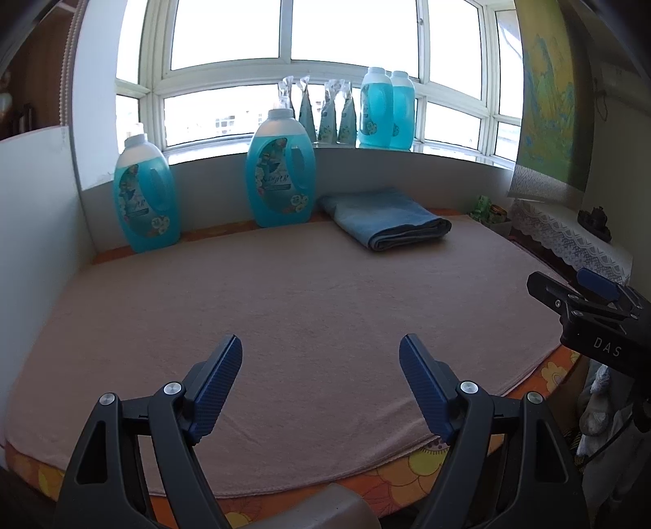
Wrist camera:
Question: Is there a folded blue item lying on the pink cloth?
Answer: Yes, a folded blue item is lying on it.

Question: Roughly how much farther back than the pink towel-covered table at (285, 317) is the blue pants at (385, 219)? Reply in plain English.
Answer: 7.2 inches farther.

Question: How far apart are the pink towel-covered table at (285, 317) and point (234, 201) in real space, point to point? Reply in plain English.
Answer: Around 14.6 inches, point to point.

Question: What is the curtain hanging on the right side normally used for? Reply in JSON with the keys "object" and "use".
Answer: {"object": "curtain", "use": "covering a window to block light and give privacy"}

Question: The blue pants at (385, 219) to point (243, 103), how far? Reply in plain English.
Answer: Roughly 39.6 inches.

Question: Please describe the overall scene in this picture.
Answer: A surface covered with a pink cloth sits below a curved row of bright windows, with a folded blue garment and two large detergent-style bottles toward the back. More bottles and some pouches stand on the windowsill. Black gripper jaws with blue pads reach in from the bottom, and another dark gripper is visible at the right.

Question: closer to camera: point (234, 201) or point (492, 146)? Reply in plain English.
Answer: Point (234, 201), by the look of it.

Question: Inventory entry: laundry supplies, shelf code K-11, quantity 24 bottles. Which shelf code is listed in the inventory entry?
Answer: K-11

